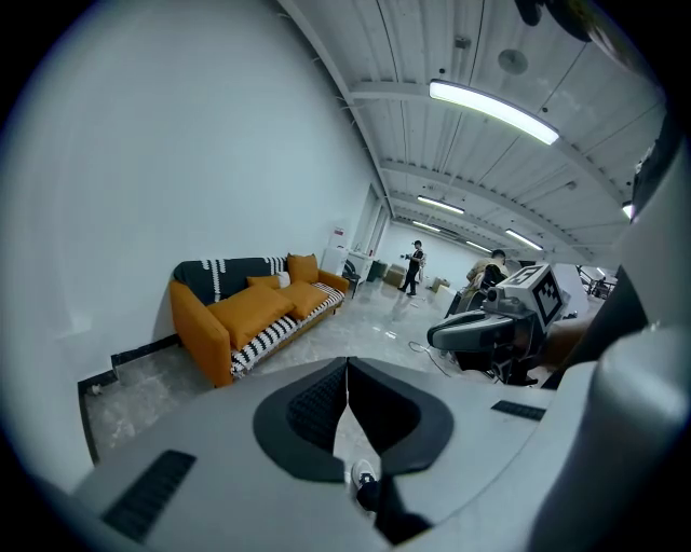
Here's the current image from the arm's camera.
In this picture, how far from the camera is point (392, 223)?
5470 millimeters

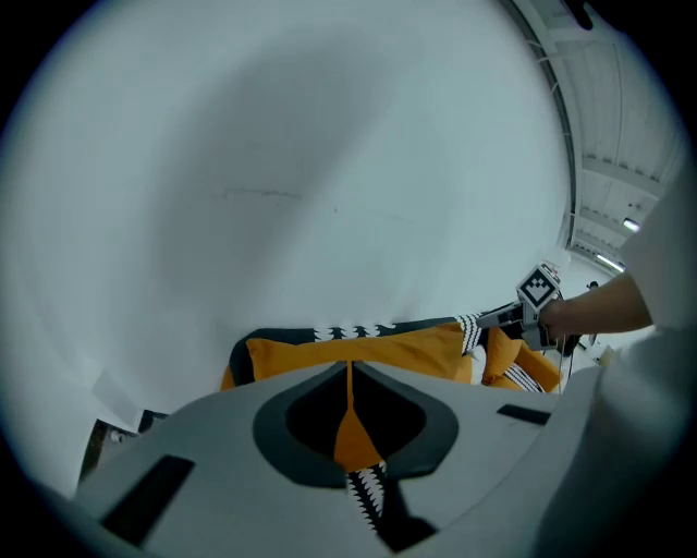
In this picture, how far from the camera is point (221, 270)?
260 millimeters

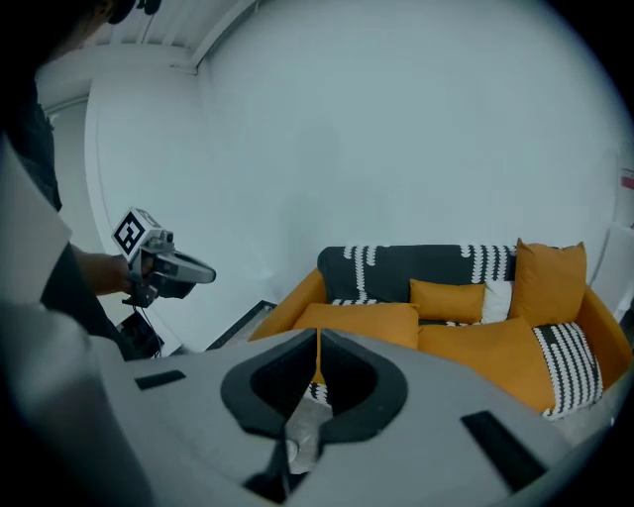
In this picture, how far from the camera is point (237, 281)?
1321 millimeters

